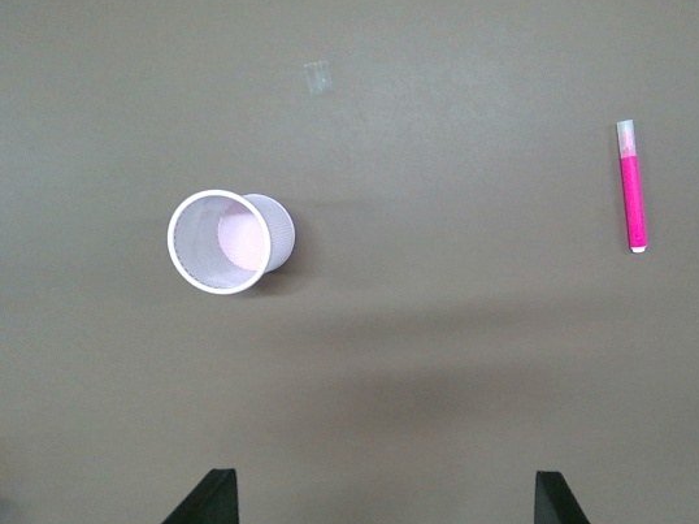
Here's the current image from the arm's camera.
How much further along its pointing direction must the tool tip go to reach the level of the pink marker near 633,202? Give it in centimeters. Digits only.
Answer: 35.0
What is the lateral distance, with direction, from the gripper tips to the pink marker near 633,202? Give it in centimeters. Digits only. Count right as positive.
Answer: +22.3
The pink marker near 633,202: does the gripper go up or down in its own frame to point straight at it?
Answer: up
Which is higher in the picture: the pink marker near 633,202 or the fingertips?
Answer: the pink marker near 633,202
